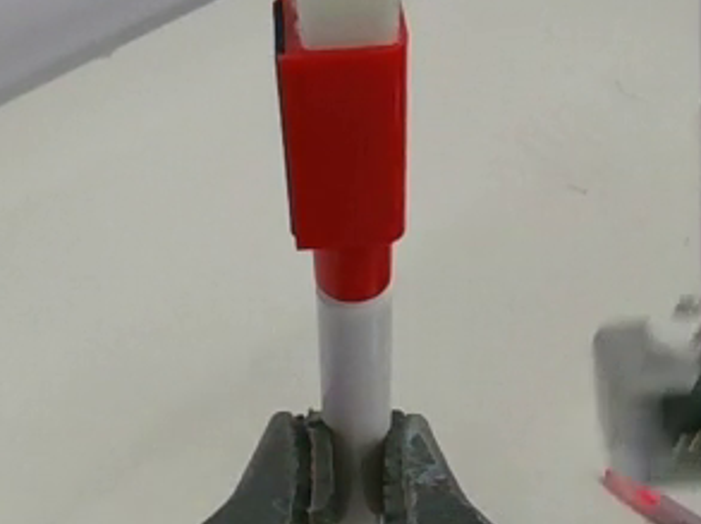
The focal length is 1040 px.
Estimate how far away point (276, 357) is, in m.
0.50
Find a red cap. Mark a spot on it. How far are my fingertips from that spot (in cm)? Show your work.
Where the fingertips would meet: pixel (366, 442), depth ≈ 14.9 cm
Red cap: pixel (338, 82), depth ≈ 9.7 cm
Ahead = object depth − fingertip depth = 9.7 − 14.9 = -5.2 cm
Right of the fingertips ≈ -0.2 cm
Down from the fingertips ≈ -4.0 cm
Total distance = √(ahead² + right² + down²) = √((-5.2)² + (-0.2)² + (-4.0)²) = 6.6 cm
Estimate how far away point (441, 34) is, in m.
0.69
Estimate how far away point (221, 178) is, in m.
0.58
